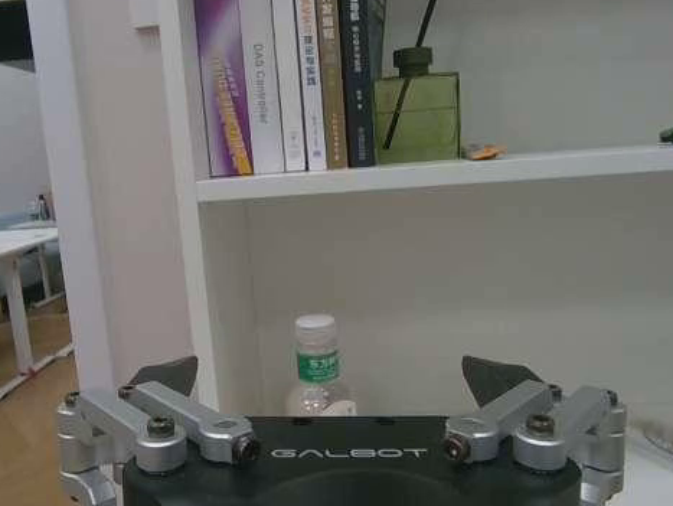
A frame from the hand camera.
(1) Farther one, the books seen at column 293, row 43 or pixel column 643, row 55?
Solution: Pixel column 643, row 55
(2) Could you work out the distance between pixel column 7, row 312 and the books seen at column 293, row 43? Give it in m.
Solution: 4.246 meters
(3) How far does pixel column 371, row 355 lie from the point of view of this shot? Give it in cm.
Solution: 77.6 centimeters
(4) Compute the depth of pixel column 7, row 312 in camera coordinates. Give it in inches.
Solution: 157.3 inches
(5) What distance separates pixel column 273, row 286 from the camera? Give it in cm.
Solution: 75.8 centimeters
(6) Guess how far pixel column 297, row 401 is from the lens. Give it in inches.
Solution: 21.6 inches
